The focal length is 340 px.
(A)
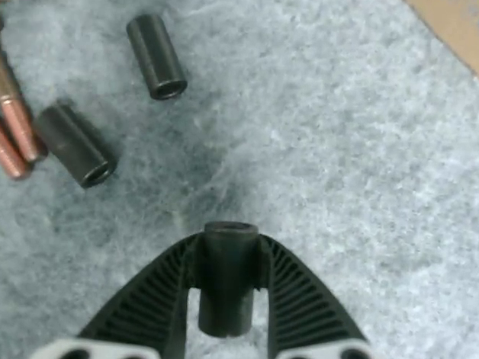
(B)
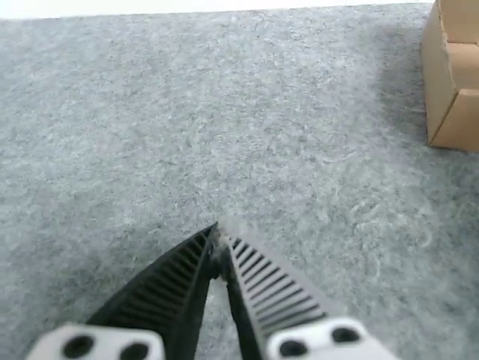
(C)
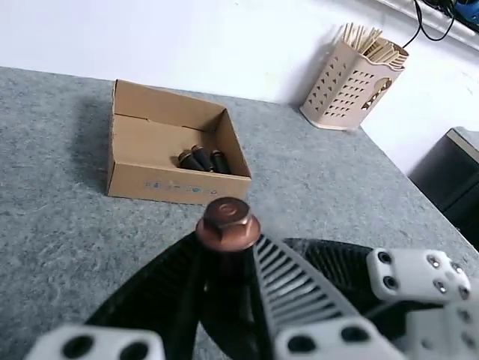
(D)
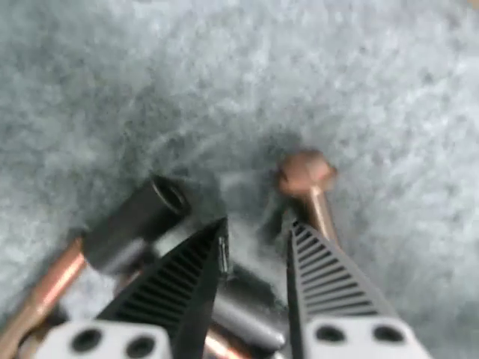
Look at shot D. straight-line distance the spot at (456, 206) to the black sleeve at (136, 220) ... 110 millimeters
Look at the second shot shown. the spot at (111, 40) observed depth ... 378 millimeters
